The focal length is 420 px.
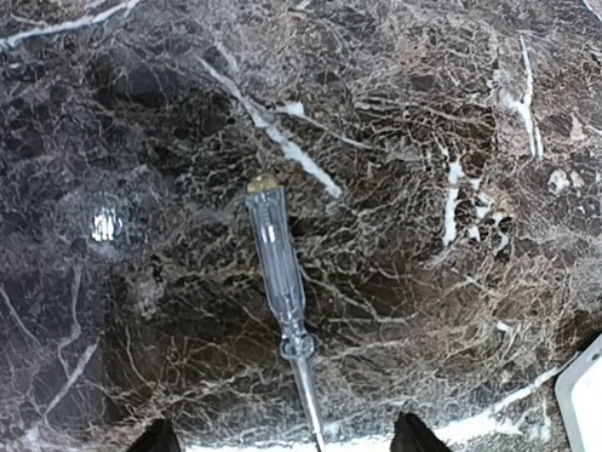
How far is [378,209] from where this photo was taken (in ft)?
0.579

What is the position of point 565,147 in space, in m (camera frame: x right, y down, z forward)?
(0.146, -0.042, 0.195)

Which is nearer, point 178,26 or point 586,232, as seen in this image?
point 178,26

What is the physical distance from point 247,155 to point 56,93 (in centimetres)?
9.4

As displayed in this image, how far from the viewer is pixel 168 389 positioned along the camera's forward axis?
15.9 cm

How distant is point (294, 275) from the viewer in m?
0.167

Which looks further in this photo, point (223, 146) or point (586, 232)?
point (586, 232)

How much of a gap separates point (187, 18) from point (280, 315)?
5.46 inches

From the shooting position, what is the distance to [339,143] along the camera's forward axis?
17.6cm

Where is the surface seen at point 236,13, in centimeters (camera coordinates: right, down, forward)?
(-2.9, -9.8, 17.3)

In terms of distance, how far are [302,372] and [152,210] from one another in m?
0.092

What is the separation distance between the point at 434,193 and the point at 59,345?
0.178 meters

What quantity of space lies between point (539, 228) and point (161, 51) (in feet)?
0.659

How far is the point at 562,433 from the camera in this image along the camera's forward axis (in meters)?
0.185

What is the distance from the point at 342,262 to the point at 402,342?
0.045 m

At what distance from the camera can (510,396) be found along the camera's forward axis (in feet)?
0.594

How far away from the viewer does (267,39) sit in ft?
0.572

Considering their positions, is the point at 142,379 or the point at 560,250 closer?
the point at 142,379

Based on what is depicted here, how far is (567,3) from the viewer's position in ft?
0.674

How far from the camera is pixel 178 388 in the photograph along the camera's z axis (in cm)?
16.0

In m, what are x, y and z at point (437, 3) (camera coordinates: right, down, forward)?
(0.073, -0.116, 0.189)
